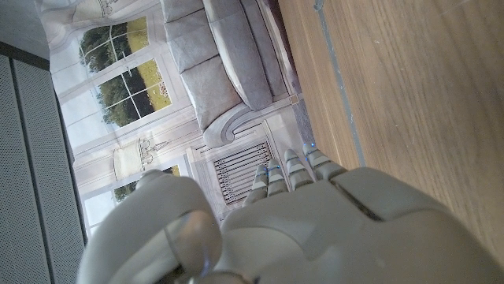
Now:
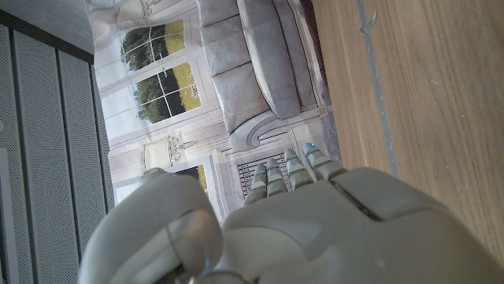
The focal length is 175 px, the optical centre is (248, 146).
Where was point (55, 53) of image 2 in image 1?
[9, 63]
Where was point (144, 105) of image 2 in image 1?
[109, 108]
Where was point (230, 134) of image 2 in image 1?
[203, 131]
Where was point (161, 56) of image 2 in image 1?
[124, 55]
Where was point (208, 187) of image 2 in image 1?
hidden
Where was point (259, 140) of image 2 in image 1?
[234, 133]
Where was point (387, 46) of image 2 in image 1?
[338, 17]
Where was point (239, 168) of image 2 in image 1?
[215, 164]
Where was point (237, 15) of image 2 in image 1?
[202, 9]
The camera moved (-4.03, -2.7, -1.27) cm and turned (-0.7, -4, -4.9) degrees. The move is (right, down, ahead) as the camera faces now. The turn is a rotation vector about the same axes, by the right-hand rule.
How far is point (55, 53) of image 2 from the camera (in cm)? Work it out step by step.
In image 1: (9, 63)
Lens distortion: small, but non-square pixels can throw off triangulation
Estimated depth ≈ 113.8 cm
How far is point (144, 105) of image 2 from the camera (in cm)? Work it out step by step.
In image 1: (109, 108)
Lens distortion: small
With the camera's turn undone = (109, 108) rotated by (0.7, 4, 4.9) degrees = (131, 97)
Parallax in x = 131 − 144 = -13 px
Pixels from centre = 131 − 248 = -117 px
Depth = (focal length × move right − pixels from centre × move ahead) ÷ parallax = (175 × (-4.03) − (-117) × (-1.27)) ÷ (-13) = (-705.25 − 148.59) ÷ (-13) = -853.84 ÷ (-13) = 65.7 cm
